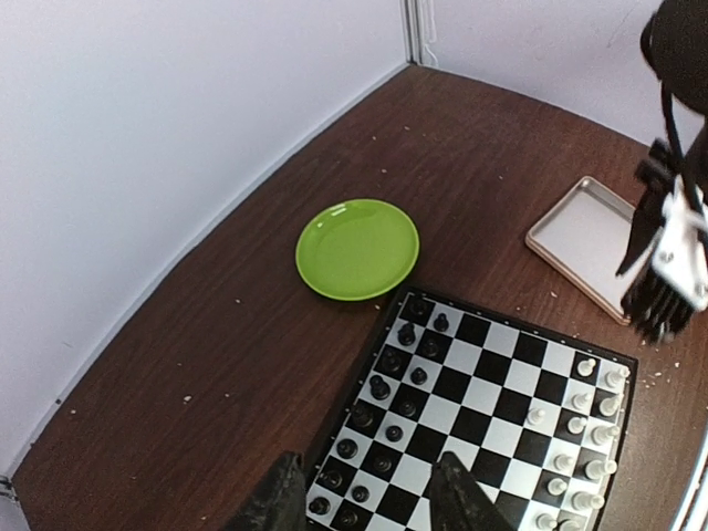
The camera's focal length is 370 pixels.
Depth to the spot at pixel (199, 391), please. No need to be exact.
40cm
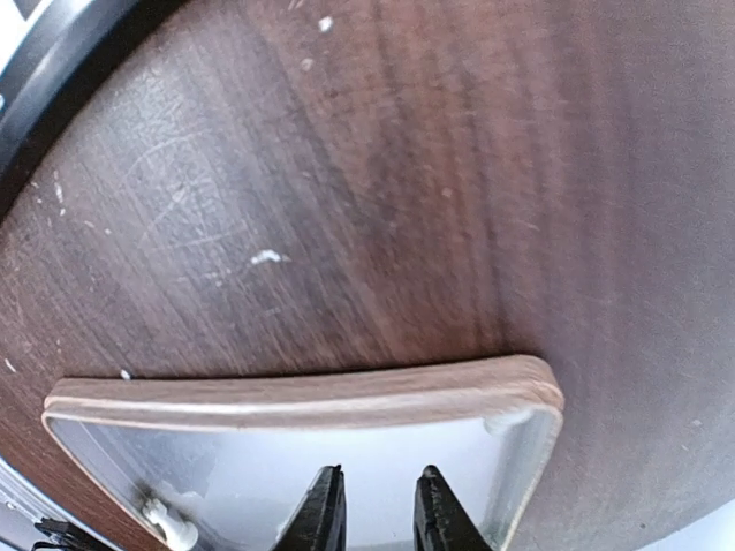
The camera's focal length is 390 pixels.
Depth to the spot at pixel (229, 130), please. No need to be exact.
7cm
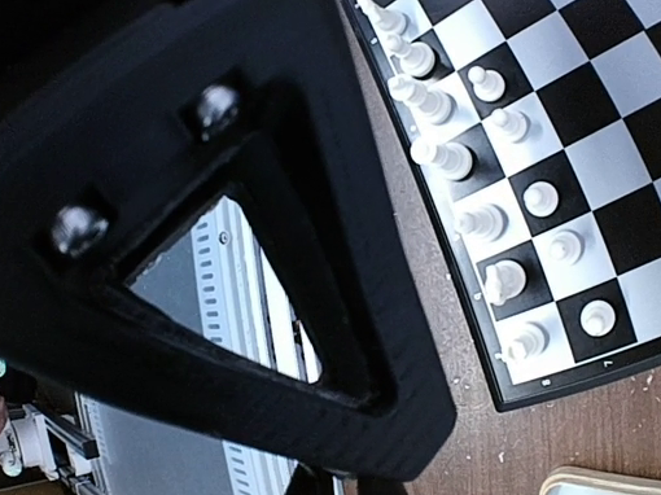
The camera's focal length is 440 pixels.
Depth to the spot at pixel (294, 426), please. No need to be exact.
7cm
